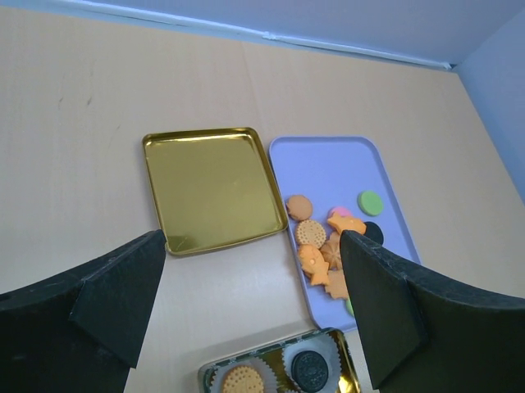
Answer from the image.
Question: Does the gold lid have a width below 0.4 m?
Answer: Yes.

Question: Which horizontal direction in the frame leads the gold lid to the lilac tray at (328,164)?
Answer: right

